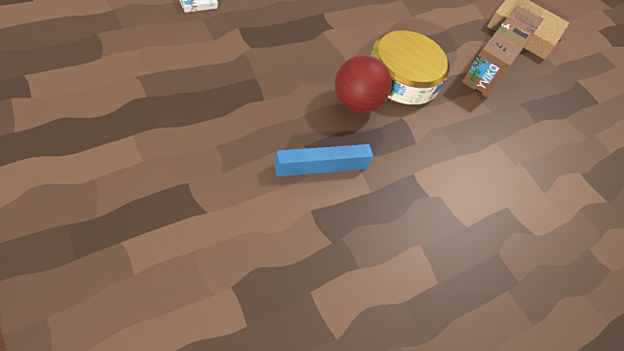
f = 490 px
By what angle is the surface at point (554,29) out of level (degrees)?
0

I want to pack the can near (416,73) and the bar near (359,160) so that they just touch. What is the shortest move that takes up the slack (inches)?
3.3

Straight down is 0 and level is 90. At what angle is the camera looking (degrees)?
35

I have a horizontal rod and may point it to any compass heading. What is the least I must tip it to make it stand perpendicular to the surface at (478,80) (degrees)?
0

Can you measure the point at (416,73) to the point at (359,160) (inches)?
4.8

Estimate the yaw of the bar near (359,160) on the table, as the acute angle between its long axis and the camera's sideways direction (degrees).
13

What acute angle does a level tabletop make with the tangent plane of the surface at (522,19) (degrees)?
0

